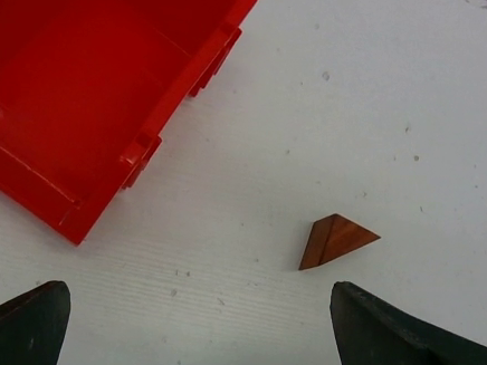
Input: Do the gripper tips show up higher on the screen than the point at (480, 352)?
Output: Yes.
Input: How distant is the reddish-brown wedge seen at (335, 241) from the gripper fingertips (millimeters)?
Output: It's 184 millimeters.
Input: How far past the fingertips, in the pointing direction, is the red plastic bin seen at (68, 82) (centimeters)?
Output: Roughly 19.2 centimeters ahead of the tips.
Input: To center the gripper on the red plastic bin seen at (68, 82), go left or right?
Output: Looks like left.
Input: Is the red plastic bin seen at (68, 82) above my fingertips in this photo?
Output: Yes.
